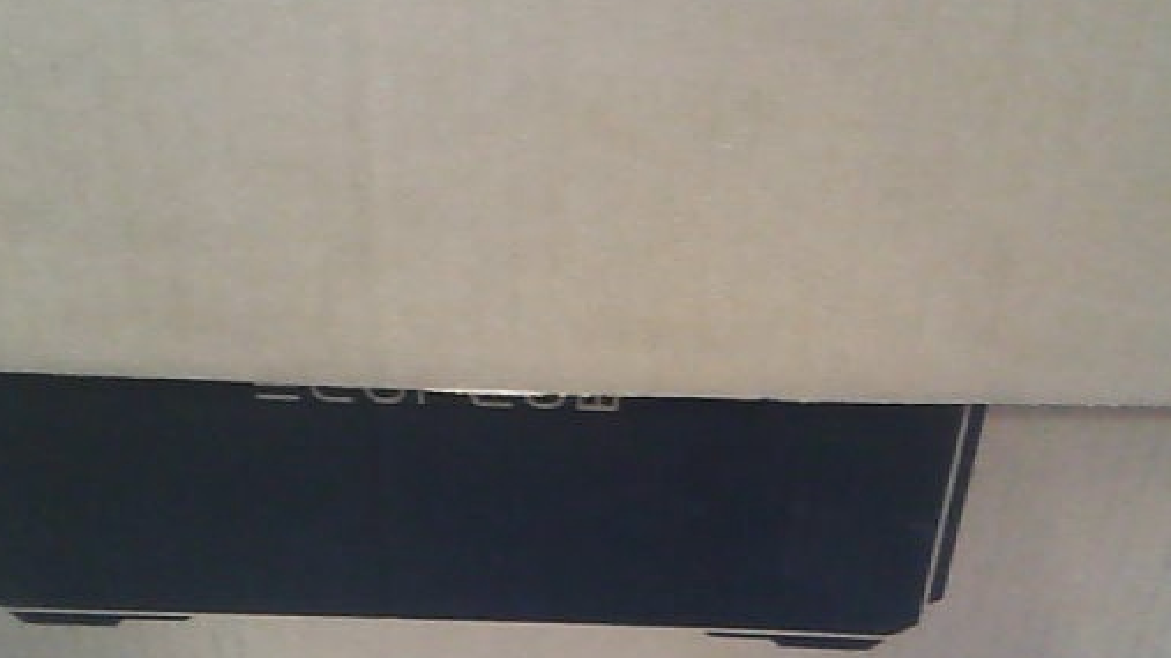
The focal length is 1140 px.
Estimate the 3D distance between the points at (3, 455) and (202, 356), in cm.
6.8
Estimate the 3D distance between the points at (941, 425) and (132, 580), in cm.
20.4
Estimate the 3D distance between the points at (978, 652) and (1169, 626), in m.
0.049
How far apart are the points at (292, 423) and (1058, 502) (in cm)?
18.5
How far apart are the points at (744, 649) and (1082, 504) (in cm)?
9.2
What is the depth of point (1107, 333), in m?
0.242
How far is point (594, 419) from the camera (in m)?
0.266
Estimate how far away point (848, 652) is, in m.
0.301
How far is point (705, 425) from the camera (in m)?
0.266
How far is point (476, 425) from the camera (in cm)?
26.7
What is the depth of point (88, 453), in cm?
27.1
